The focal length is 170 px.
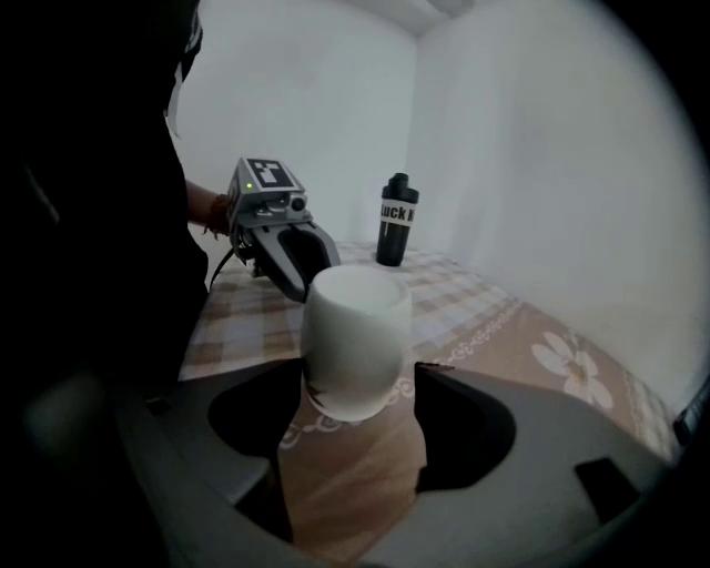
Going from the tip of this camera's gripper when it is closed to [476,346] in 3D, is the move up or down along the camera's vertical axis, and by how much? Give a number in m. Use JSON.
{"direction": "down", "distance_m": 0.033}

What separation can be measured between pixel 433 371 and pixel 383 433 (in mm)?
72

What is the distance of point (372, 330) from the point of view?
0.07 metres

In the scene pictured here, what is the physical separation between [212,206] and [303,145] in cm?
42.9

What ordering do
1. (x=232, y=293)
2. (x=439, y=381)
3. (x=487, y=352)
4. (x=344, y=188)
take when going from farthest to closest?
(x=344, y=188), (x=232, y=293), (x=487, y=352), (x=439, y=381)

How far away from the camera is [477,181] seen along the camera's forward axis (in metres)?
0.39

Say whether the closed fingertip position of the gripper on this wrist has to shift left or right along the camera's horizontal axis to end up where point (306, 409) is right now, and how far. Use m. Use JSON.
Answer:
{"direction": "left", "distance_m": 0.031}

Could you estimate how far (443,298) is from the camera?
0.951ft

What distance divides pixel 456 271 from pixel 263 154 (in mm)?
696

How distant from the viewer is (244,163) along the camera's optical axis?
15.1 cm

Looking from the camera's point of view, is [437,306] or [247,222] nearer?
[247,222]

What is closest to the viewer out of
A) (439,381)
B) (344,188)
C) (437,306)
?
(439,381)

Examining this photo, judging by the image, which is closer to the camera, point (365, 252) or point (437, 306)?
point (437, 306)

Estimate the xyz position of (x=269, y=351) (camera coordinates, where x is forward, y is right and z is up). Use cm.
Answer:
(15.0, -8.8, -7.1)

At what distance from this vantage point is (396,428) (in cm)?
9.8

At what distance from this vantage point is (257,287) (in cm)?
24.9

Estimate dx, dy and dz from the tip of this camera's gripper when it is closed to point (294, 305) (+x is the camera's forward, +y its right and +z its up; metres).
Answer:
(0.117, -0.079, 0.018)

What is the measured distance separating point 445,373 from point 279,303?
218 mm

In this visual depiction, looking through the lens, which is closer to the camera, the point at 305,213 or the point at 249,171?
the point at 249,171

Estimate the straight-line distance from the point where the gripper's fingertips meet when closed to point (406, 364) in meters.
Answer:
0.09

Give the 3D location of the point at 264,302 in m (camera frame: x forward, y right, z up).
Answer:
(0.219, -0.130, -0.031)

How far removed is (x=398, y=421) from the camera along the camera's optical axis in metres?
0.10

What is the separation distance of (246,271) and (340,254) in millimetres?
245

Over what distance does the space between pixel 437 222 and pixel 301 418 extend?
0.64 metres

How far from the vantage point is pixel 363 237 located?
0.70 meters

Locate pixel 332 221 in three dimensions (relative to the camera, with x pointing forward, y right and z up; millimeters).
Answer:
(619, -91, 229)

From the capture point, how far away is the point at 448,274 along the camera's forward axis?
403 mm
